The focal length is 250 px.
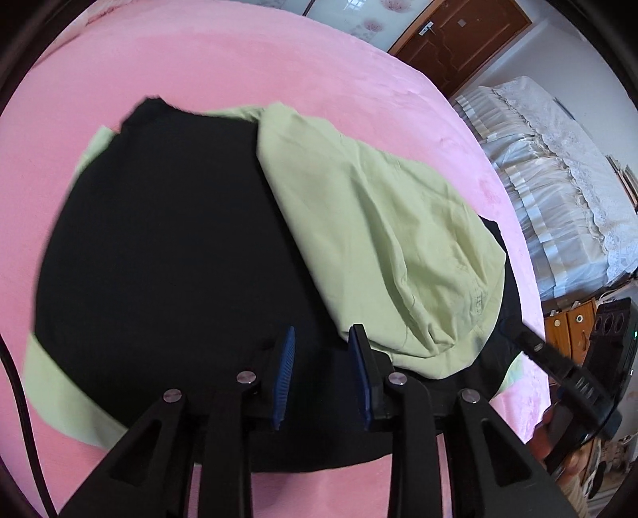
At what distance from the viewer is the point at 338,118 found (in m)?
0.315

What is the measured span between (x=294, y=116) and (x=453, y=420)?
24.8 cm

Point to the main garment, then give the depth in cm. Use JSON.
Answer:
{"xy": [167, 247], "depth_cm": 13.5}

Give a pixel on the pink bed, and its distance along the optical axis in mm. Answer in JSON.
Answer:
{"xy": [278, 80], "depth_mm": 303}

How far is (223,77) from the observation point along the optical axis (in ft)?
0.834

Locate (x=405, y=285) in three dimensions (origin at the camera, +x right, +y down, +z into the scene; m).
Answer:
(0.061, 0.011, 0.164)

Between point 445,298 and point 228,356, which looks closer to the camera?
point 228,356

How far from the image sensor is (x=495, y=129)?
1.016 m

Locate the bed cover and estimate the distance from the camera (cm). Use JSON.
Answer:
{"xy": [247, 67], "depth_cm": 29.0}

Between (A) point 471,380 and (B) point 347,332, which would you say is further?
(A) point 471,380

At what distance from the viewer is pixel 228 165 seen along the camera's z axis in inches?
6.94

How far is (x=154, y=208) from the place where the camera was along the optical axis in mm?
139

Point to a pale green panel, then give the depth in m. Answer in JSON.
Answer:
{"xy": [370, 222], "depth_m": 0.174}

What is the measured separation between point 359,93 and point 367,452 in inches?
22.41

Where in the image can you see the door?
(462,36)

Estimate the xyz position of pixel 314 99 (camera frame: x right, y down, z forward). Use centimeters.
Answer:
(-0.6, -26.4, 31.2)

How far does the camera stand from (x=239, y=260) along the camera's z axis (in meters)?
0.154

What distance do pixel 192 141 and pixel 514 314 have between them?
474 mm

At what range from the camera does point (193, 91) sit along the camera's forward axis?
22.1 centimetres

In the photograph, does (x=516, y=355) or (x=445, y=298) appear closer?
(x=445, y=298)

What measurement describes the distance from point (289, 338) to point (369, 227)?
0.340 feet

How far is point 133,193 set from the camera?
0.134m
